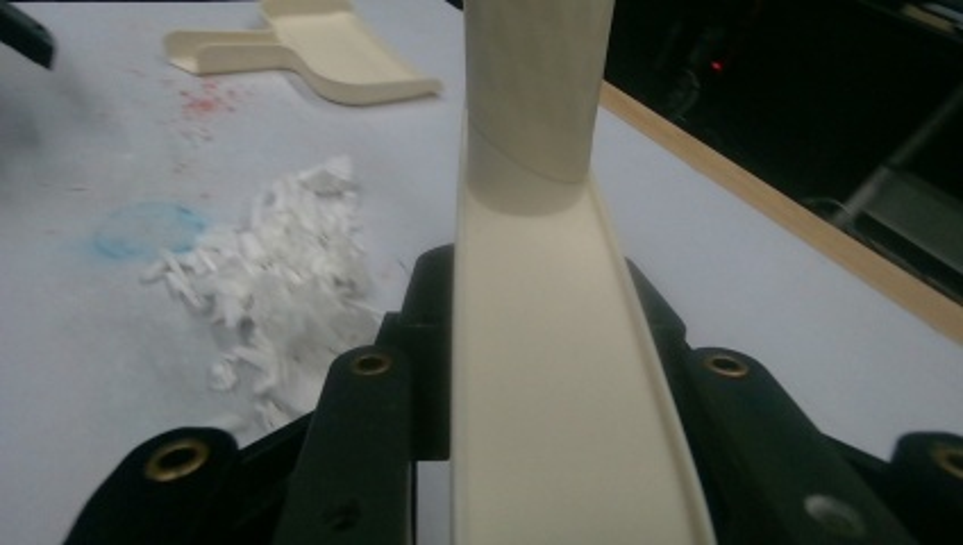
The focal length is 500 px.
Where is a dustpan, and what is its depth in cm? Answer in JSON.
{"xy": [316, 39], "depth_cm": 44.0}
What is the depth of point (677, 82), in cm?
172.2
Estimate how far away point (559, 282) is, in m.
0.09
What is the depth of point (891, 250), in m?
1.37
